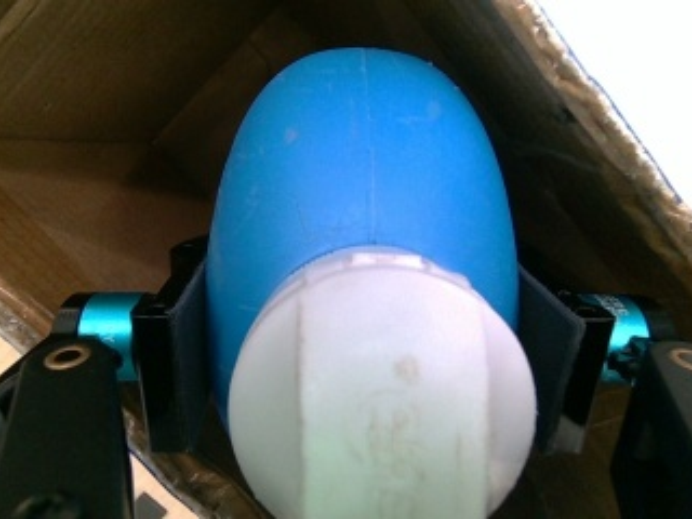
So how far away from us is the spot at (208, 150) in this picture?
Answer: 23 centimetres
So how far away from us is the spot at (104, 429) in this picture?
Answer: 6 centimetres
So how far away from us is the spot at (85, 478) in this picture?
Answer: 5 centimetres
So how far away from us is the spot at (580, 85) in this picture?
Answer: 7 centimetres
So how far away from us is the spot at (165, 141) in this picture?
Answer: 23 centimetres
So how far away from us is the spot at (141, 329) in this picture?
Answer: 7 centimetres
